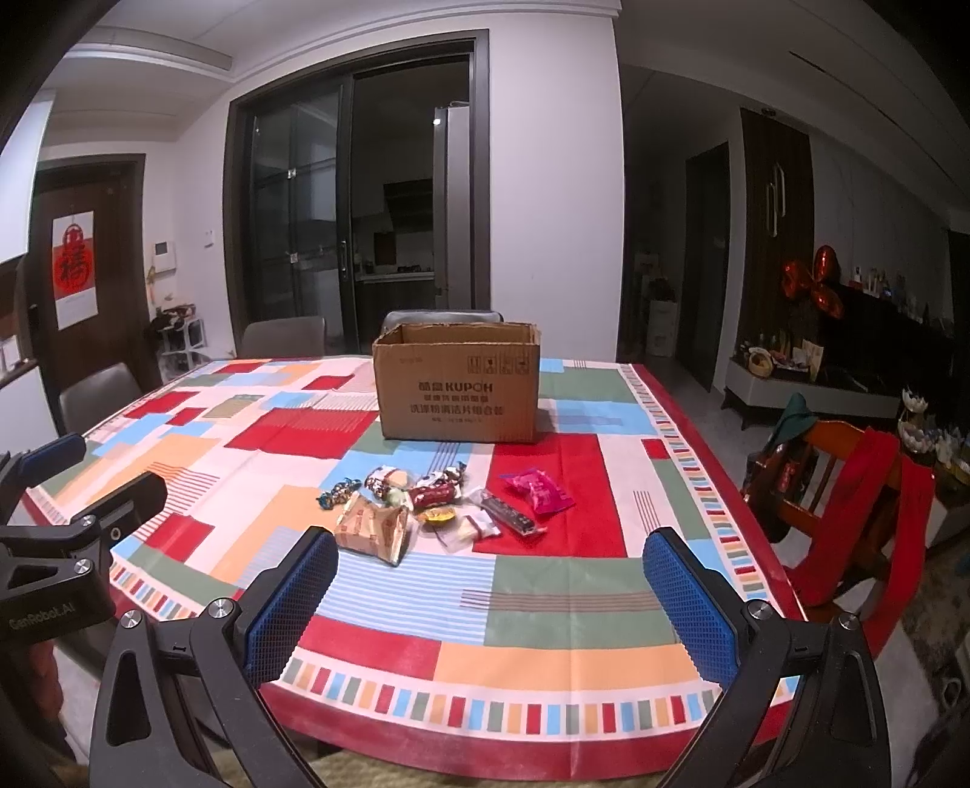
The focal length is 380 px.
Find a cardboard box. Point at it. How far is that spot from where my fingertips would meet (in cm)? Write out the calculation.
Where the fingertips would meet: at (493, 520), depth ~ 12.9 cm
Cardboard box: at (459, 381), depth ~ 51.1 cm
Ahead = object depth - fingertip depth = 51.1 - 12.9 = 38.2 cm
Right of the fingertips ~ -4.3 cm
Down from the fingertips ~ -8.6 cm
Straight-line distance = sqrt(ahead**2 + right**2 + down**2) = sqrt(38.2**2 + (-4.3)**2 + (-8.6)**2) = 39.4 cm
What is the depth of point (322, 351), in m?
1.057
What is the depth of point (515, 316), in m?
1.667
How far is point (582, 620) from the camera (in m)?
0.277
